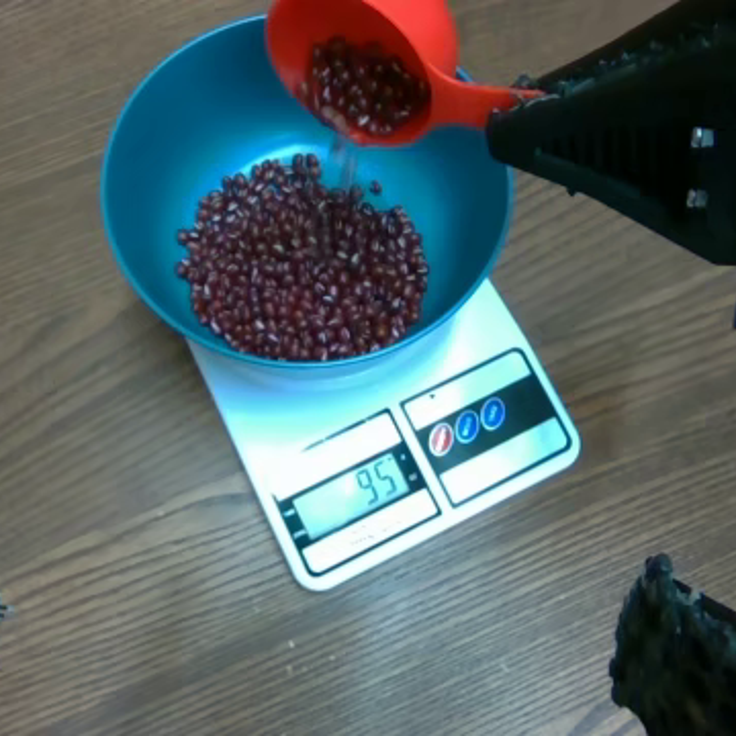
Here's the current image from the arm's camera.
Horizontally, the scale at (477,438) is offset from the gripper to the right.
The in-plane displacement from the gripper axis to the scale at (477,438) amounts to 7.9 centimeters right and 9.9 centimeters down.
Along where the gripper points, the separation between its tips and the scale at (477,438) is 20.3 centimeters.
